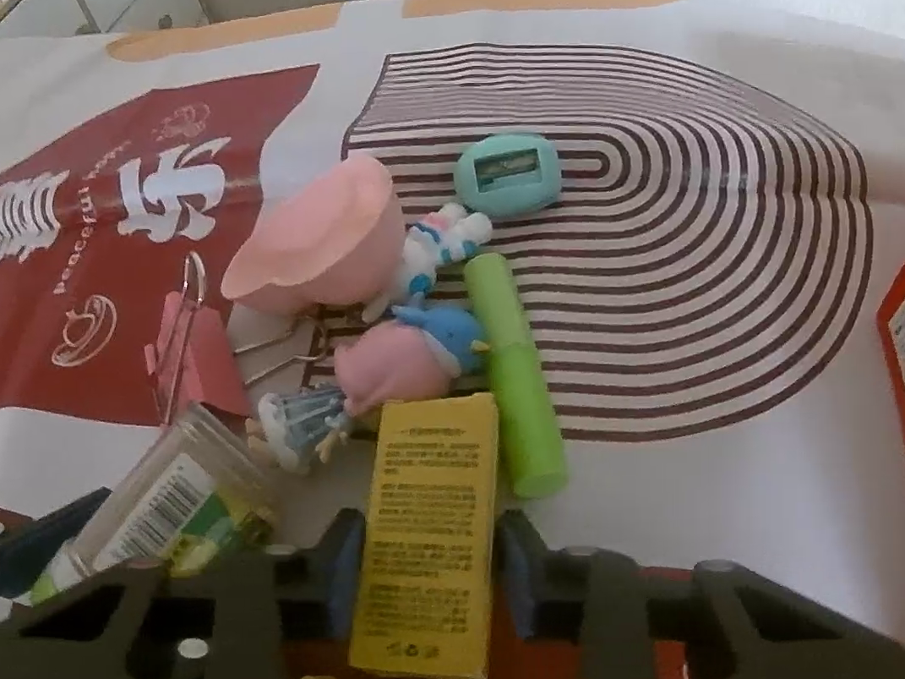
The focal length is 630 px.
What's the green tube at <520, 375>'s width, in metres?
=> 0.017 m
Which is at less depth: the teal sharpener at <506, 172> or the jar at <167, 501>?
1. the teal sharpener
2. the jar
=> 2. the jar
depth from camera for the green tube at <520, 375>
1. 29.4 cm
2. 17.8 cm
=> 2. 17.8 cm
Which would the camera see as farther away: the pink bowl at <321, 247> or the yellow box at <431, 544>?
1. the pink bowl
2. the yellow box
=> 1. the pink bowl
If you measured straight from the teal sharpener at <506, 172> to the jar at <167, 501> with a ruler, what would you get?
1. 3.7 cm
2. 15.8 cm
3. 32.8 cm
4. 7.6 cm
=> 2. 15.8 cm
